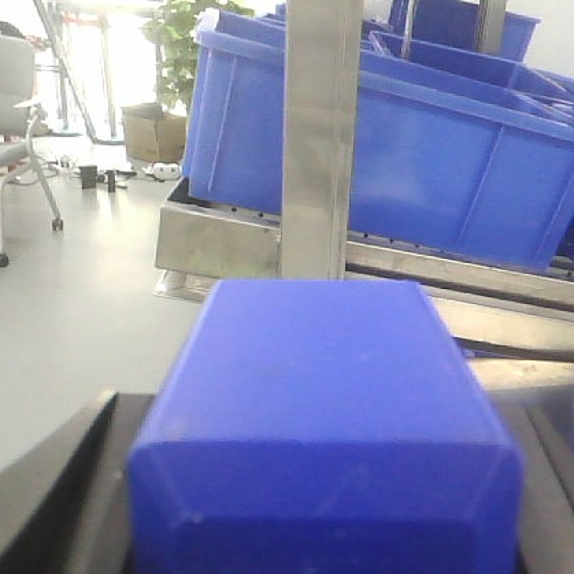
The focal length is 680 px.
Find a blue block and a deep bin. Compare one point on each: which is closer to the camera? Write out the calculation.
Blue block: at (323, 466), depth ≈ 7.3 cm
Deep bin: at (445, 143), depth ≈ 71.9 cm
Compare the depths: 7.3 < 71.9
Answer: blue block
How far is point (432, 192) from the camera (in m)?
0.744
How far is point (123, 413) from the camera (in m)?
0.107
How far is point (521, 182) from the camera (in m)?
0.753
